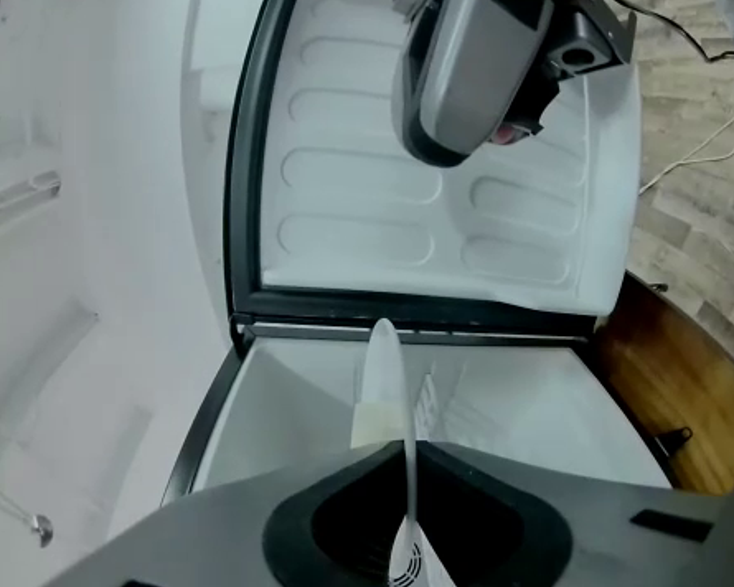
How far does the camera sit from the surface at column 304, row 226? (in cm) Estimated at 25.5cm.
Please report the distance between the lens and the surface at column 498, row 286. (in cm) Estimated at 28.0cm.
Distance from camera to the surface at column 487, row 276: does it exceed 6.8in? Yes.
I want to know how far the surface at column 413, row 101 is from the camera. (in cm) It's roughly 7.8cm from the lens.
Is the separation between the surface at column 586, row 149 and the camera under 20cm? No.
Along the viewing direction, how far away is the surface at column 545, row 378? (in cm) About 33.4cm.
